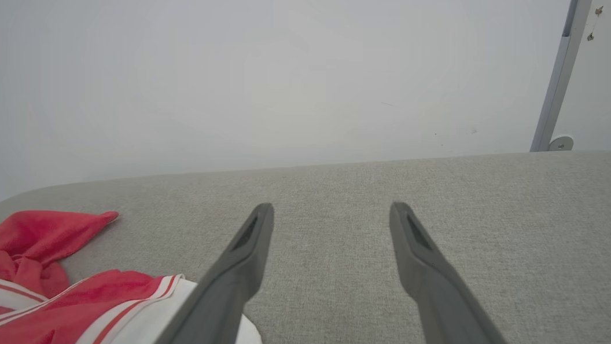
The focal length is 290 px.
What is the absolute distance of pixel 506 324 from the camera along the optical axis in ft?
0.60

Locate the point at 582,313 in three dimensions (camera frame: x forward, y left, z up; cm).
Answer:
(17.8, -18.7, -9.6)

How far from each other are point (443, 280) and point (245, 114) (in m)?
0.49

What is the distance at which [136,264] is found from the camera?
0.30 m

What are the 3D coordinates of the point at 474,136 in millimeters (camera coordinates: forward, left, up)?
(486, -300, 62)

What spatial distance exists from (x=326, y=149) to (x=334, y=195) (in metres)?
0.22

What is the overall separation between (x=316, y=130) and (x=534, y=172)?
33.3 centimetres

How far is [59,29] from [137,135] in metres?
0.21

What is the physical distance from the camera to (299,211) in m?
0.32

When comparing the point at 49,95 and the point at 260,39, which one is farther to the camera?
the point at 49,95

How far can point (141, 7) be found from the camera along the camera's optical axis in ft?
1.47

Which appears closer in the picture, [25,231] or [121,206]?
[25,231]

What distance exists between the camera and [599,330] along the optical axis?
6.58 inches

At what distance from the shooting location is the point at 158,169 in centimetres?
62.7

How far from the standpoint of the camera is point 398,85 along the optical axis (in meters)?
0.46

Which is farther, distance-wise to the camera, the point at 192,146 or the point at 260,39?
the point at 192,146

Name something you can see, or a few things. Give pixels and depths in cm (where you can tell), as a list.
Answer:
- grey pole [563,58]
- pale wall [245,40]: 45.4 cm

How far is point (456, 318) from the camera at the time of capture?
65 mm
